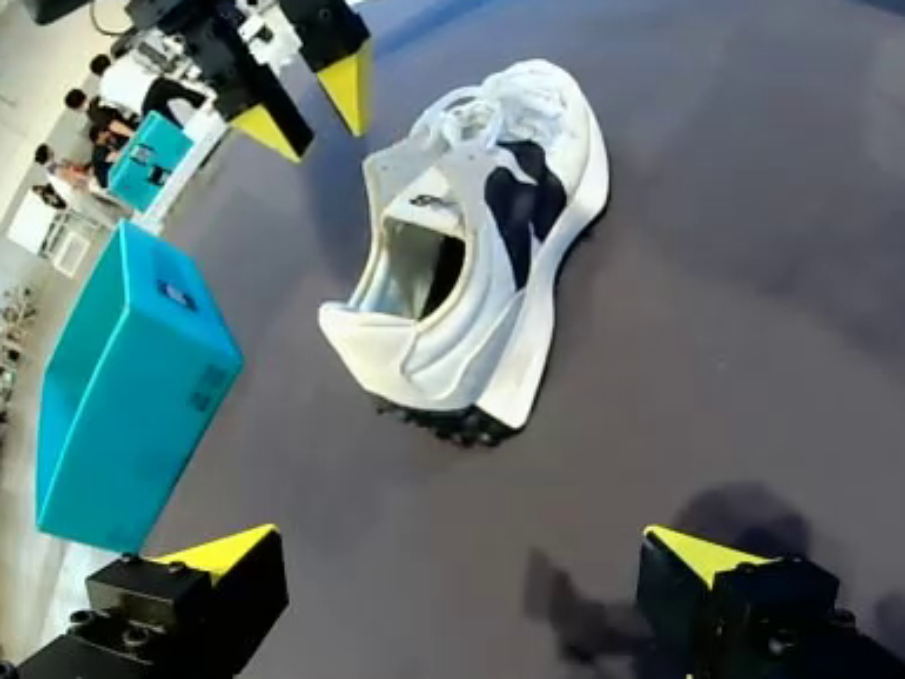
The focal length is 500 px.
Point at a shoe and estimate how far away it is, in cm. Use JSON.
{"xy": [492, 189], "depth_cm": 26.0}
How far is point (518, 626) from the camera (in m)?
0.234
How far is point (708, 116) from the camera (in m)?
0.298
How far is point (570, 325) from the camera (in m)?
0.295
